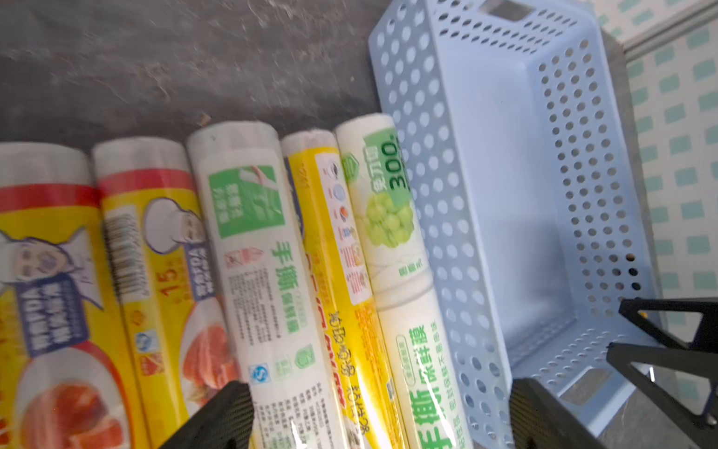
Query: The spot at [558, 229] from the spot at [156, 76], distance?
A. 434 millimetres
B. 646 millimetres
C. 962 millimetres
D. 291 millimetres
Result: A
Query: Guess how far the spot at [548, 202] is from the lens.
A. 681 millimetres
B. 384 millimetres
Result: B
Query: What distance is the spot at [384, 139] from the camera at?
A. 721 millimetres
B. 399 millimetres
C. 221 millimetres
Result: C
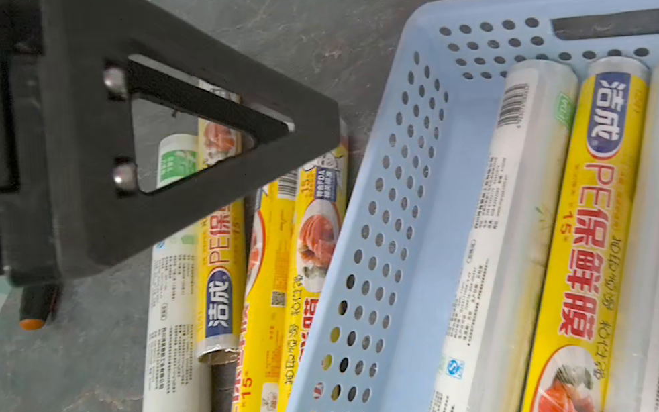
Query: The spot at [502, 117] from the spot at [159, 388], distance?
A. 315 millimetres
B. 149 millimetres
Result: A
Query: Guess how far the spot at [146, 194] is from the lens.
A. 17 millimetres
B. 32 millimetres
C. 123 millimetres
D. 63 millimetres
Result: C
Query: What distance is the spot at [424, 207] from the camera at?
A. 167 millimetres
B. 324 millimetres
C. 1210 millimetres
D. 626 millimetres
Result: B
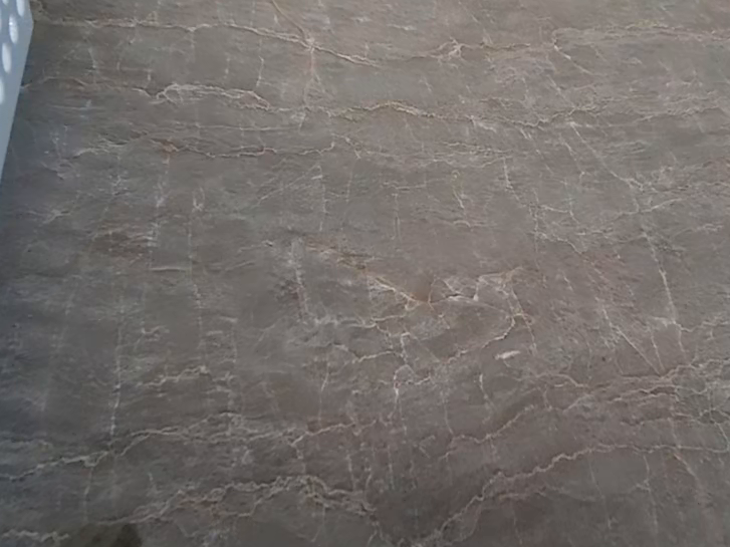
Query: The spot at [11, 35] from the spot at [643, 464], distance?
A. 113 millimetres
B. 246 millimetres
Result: B
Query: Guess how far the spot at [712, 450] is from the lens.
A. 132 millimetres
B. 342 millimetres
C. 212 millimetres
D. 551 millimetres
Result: C
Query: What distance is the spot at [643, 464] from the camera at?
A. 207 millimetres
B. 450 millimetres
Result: A
